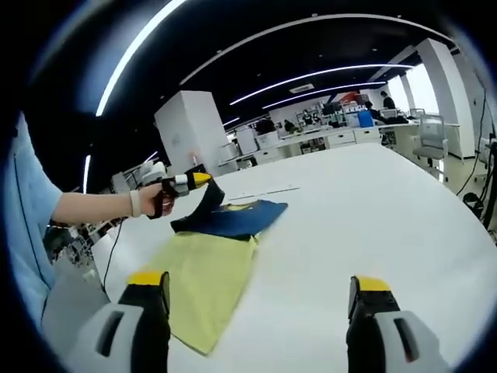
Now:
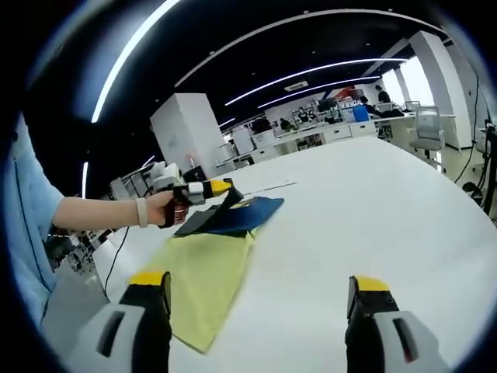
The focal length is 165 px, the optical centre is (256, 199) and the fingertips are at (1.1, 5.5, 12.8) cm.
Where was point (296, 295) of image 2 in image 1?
[299, 300]
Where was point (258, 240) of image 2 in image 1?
[261, 245]
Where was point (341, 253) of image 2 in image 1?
[343, 259]
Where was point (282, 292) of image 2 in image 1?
[285, 297]
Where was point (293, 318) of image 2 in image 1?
[296, 323]
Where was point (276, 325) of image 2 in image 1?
[279, 329]
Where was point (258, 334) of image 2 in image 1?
[261, 337]
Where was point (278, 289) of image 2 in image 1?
[281, 294]
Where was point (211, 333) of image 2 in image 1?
[213, 335]
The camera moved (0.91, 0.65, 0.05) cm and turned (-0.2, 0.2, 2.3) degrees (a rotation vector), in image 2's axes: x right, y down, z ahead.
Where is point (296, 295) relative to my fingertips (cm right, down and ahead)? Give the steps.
Same point in image 1: (299, 300)
Lens distortion: too large to triangulate
Depth ≈ 17.0 cm
Right of the camera ≈ 4.8 cm
Down from the camera ≈ 11.6 cm
Offset = (right, down, depth) - fingertips = (4.8, 11.6, 17.0) - (1.1, 5.5, 12.8) = (3.7, 6.1, 4.2) cm
Is that point where the fingertips would close? no
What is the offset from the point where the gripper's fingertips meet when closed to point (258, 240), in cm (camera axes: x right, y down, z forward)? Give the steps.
Same point in image 1: (261, 245)
Lens distortion: small
Corrected for the turn = (261, 245) rotated by (0.2, -0.2, -2.3) degrees = (262, 244)
Shift in x = 262 - 258 = 4 px, too small to triangulate
Depth ≈ 31.0 cm
Right of the camera ≈ 0.3 cm
Down from the camera ≈ 8.0 cm
Offset = (right, down, depth) - fingertips = (0.3, 8.0, 31.0) - (1.1, 5.5, 12.8) = (-0.8, 2.5, 18.2) cm
Is that point where the fingertips would close? no
